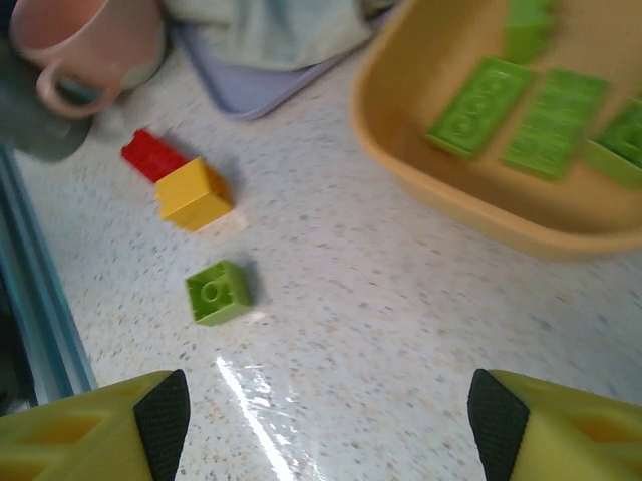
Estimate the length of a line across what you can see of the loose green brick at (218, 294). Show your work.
Physical size: about 3.6 cm
Edge pixels: (209, 266), (227, 319)
Size in pixels = sqrt((227 - 209)^2 + (319 - 266)^2) = 56 px
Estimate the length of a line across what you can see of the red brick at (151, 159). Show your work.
Physical size: about 3.2 cm
Edge pixels: (140, 174), (166, 142)
Size in pixels = sqrt((166 - 140)^2 + (174 - 142)^2) = 41 px
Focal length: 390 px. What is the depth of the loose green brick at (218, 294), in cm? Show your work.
Distance from the camera = focal length * physical size / size in pixels = 390 * 3.6 / 56 = 25.1 cm
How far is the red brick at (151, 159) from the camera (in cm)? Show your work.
Distance from the camera = focal length * physical size / size in pixels = 390 * 3.2 / 41 = 30.4 cm
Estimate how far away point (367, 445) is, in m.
0.212
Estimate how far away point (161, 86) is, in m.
0.356
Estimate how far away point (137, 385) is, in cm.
8.0
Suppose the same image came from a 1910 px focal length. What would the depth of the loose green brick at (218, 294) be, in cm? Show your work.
Distance from the camera = focal length * physical size / size in pixels = 1910 * 3.6 / 56 = 122.8 cm
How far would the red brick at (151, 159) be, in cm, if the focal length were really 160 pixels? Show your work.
Distance from the camera = focal length * physical size / size in pixels = 160 * 3.2 / 41 = 12.5 cm
